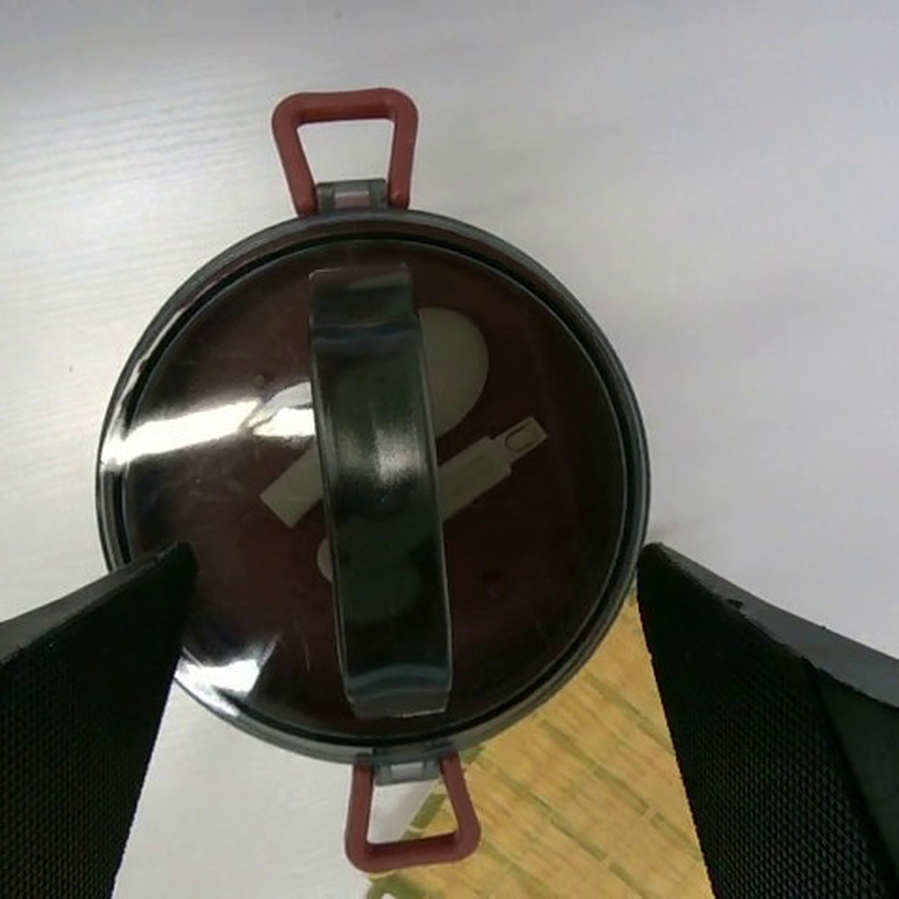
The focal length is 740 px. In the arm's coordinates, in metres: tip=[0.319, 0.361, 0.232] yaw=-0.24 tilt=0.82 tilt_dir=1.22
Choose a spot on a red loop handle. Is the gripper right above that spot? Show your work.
Red loop handle: at (298, 111)
Spot straight below the gripper: (408, 552)
Gap right in the image ~ -0.025 m
Gap up in the image ~ 0.107 m
Image right, in the arm's axes = (cos(yaw), sin(yaw)) = (cos(-0.24), sin(-0.24)) = (0.971, -0.238)
Image up, in the arm's axes = (-sin(yaw), cos(yaw)) = (0.238, 0.971)
Move = gap right * image right + gap up * image up = -0.025 * (0.971, -0.238) + 0.107 * (0.238, 0.971) = (0.001, 0.110) m
Goal = tip + move = (0.319, 0.361) + (0.001, 0.110) = (0.320, 0.471) m
Distance to move = sqrt(0.001**2 + 0.110**2) = 0.110 m
Lined up (within 0.02 m)? 0.110 >= 0.02, so no
